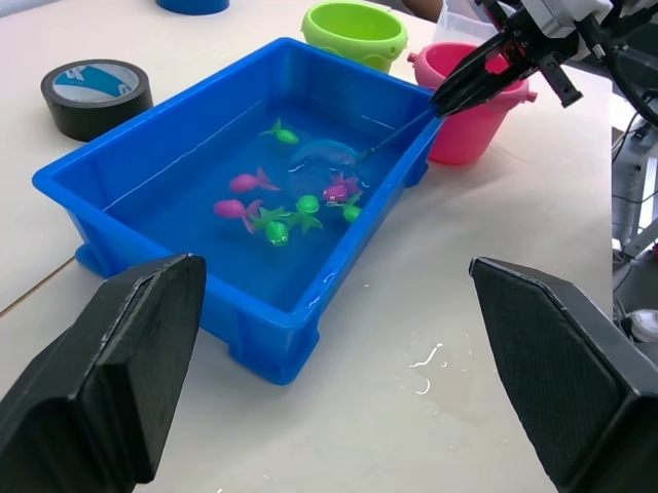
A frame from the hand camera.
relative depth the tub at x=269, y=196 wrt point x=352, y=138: -0.080 metres
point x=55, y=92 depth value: 0.365 metres
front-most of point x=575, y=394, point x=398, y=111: point x=575, y=394
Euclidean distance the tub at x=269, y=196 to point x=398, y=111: 0.156 metres
